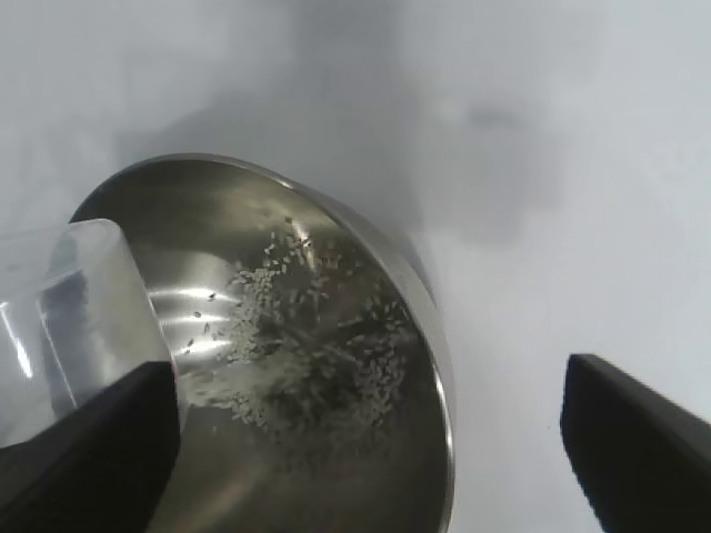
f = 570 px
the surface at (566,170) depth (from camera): 244 mm
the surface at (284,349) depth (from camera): 299 mm
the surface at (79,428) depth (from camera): 90 mm
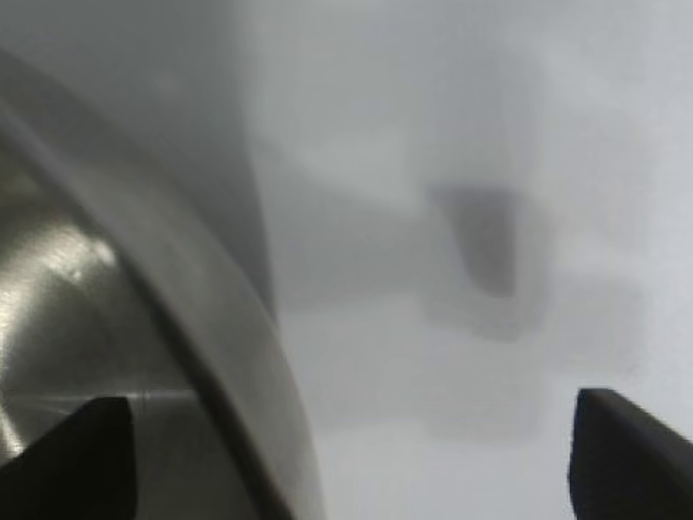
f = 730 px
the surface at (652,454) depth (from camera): 95 mm
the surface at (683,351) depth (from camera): 159 mm
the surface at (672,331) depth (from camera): 159 mm
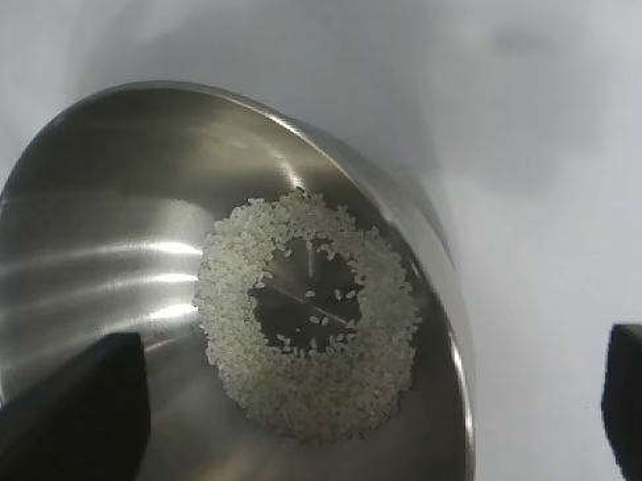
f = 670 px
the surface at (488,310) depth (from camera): 265 mm
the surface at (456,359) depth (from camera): 173 mm
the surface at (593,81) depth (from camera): 237 mm
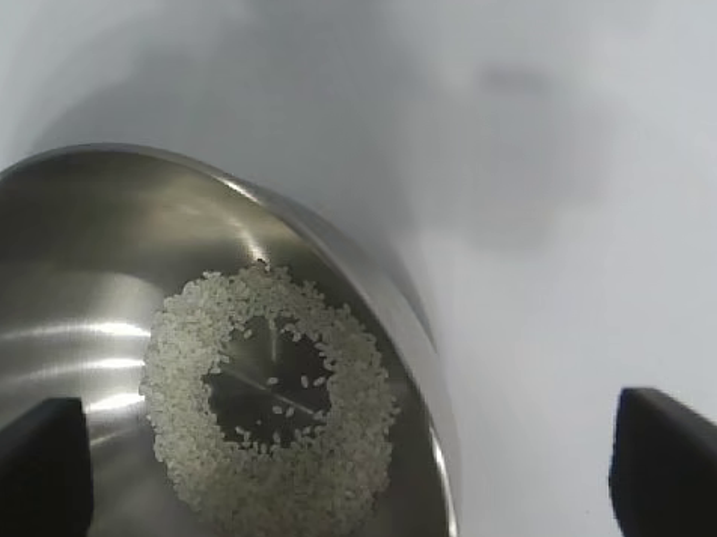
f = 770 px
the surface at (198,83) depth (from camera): 299 mm
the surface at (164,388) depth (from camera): 307 mm
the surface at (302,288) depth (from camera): 286 mm
